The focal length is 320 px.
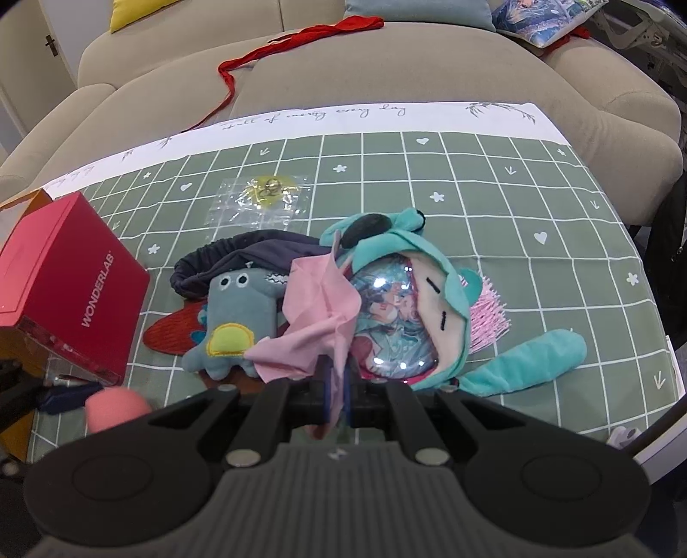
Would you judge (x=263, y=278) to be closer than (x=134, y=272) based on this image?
Yes

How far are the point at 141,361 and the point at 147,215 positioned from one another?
18.6 centimetres

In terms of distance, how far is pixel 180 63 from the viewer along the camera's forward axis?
0.716 meters

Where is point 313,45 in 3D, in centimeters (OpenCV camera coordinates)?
(-6.1, -52.5, 54.6)

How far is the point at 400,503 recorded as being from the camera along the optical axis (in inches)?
1.76

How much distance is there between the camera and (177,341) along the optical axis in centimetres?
21.5

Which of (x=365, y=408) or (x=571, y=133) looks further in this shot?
(x=571, y=133)

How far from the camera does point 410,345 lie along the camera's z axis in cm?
17.1

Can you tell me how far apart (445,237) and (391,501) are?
0.237 m

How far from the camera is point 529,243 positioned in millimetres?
242

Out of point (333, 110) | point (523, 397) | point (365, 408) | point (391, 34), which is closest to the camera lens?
point (365, 408)

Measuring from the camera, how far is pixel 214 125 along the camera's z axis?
0.418m

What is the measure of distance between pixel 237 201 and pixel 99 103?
1.111m

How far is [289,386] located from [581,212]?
0.322 metres

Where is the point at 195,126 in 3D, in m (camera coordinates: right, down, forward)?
(-0.253, -0.284, 0.468)

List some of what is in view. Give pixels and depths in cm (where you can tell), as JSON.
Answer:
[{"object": "red WONDERLAB box", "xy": [72, 274], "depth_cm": 16.9}, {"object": "blue plush monster", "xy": [234, 317], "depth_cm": 19.1}, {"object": "ball", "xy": [115, 407], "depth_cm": 15.4}, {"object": "dark elastic band", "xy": [223, 257]}, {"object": "red ribbon", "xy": [300, 38], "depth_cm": 54.6}, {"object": "shiny badge", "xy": [399, 317], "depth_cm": 17.2}]

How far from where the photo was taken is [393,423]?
7.4 centimetres

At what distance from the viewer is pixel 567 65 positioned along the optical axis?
477mm
